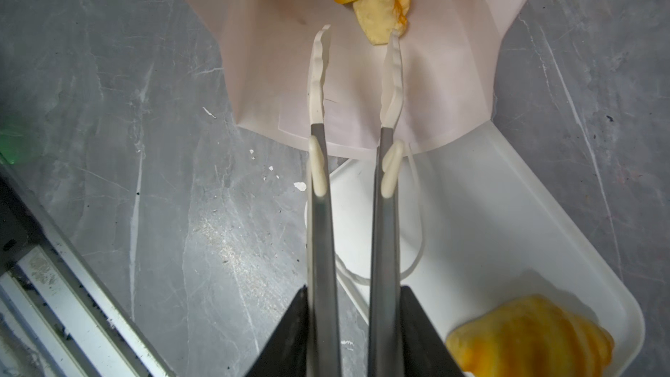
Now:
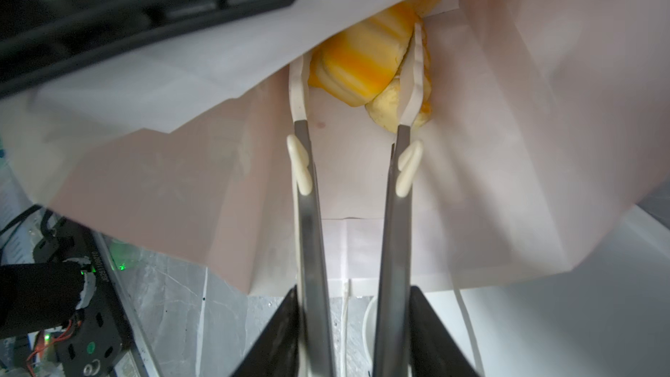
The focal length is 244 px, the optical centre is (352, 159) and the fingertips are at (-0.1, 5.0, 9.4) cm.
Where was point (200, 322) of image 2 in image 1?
[134, 215]
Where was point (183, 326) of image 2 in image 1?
[111, 219]
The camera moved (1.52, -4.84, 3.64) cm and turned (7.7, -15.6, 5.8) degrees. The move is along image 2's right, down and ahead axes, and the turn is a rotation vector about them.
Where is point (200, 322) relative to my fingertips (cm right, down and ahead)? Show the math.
In image 1: (134, 215)
Lens distortion: small, but non-square pixels can throw off triangulation
Depth by eye ≈ 24.5 cm
Right of the camera ≈ -15.5 cm
Down from the camera ≈ 15.5 cm
Offset = (right, down, depth) − fingertips = (-15.5, 15.5, 24.5) − (-0.1, 5.0, 9.4) = (-15.4, 10.5, 15.1) cm
Would the fingertips close on that exact spot? no
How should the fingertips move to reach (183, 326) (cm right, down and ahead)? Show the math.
In image 1: (111, 219)
Lens distortion: small, but non-square pixels can throw off triangulation
Depth by eye ≈ 24.9 cm
Right of the camera ≈ -17.5 cm
Down from the camera ≈ 16.1 cm
Offset = (right, down, depth) − fingertips = (-17.5, 16.1, 24.9) − (-0.1, 5.0, 9.4) = (-17.4, 11.1, 15.5) cm
Would the fingertips close on that exact spot? no
